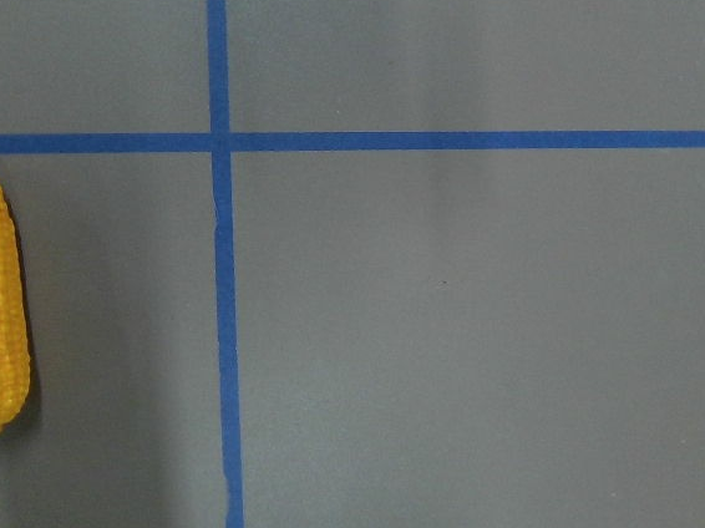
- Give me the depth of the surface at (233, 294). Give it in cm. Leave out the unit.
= 31.5
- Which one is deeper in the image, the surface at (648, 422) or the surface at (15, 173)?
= surface at (648, 422)
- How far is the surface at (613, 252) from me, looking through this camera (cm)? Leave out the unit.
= 33.8
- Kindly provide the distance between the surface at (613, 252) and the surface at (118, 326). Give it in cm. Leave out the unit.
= 28.4
